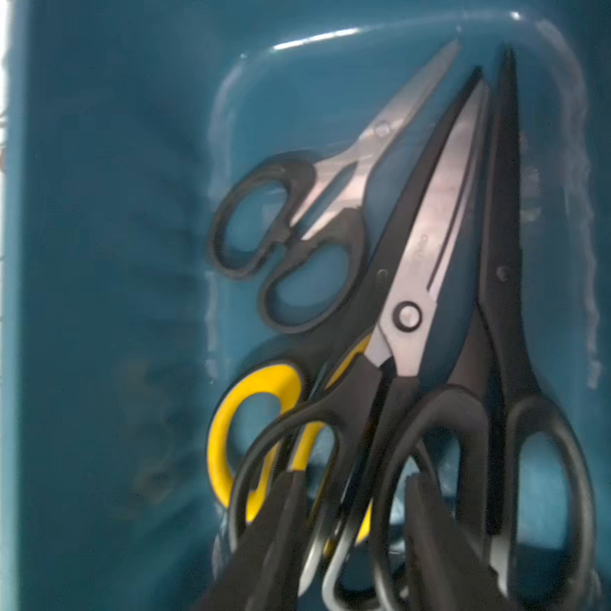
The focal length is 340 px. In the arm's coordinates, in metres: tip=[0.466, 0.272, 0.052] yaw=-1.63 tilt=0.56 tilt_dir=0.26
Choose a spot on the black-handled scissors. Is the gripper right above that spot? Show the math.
Black-handled scissors: at (364, 406)
Spot straight below the gripper: (365, 464)
Error right in the picture ≈ -0.001 m
Error up in the picture ≈ 0.018 m
Picture right, in the arm's axes = (cos(yaw), sin(yaw)) = (cos(-1.63), sin(-1.63)) = (-0.059, -0.998)
Picture up, in the arm's axes = (-sin(yaw), cos(yaw)) = (0.998, -0.059)
Move = error right × picture right + error up × picture up = -0.001 × (-0.059, -0.998) + 0.018 × (0.998, -0.059) = (0.018, 0.000) m
Target = tip + move = (0.466, 0.272) + (0.018, 0.000) = (0.484, 0.272) m
Length of the move = √(0.018² + 0.000²) = 0.018 m
Lined up (within 0.02 m)? 0.018 < 0.02, so yes
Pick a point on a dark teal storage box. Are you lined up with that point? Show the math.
Dark teal storage box: at (167, 136)
Spot straight below the gripper: (365, 464)
Error right in the picture ≈ -0.075 m
Error up in the picture ≈ 0.110 m
Picture right, in the arm's axes = (cos(yaw), sin(yaw)) = (cos(-1.63), sin(-1.63)) = (-0.059, -0.998)
Picture up, in the arm's axes = (-sin(yaw), cos(yaw)) = (0.998, -0.059)
Move = error right × picture right + error up × picture up = -0.075 × (-0.059, -0.998) + 0.110 × (0.998, -0.059) = (0.114, 0.068) m
Target = tip + move = (0.466, 0.272) + (0.114, 0.068) = (0.580, 0.340) m
Length of the move = √(0.114² + 0.068²) = 0.133 m
Lined up (within 0.02 m)? 0.133 ≥ 0.02, so no
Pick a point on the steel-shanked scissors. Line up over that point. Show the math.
Steel-shanked scissors: at (306, 179)
Spot straight below the gripper: (365, 464)
Error right in the picture ≈ -0.023 m
Error up in the picture ≈ 0.095 m
Picture right, in the arm's axes = (cos(yaw), sin(yaw)) = (cos(-1.63), sin(-1.63)) = (-0.059, -0.998)
Picture up, in the arm's axes = (-sin(yaw), cos(yaw)) = (0.998, -0.059)
Move = error right × picture right + error up × picture up = -0.023 × (-0.059, -0.998) + 0.095 × (0.998, -0.059) = (0.096, 0.017) m
Target = tip + move = (0.466, 0.272) + (0.096, 0.017) = (0.562, 0.289) m
Length of the move = √(0.096² + 0.017²) = 0.097 m
Lined up before the move (within 0.02 m)? 0.097 ≥ 0.02, so no
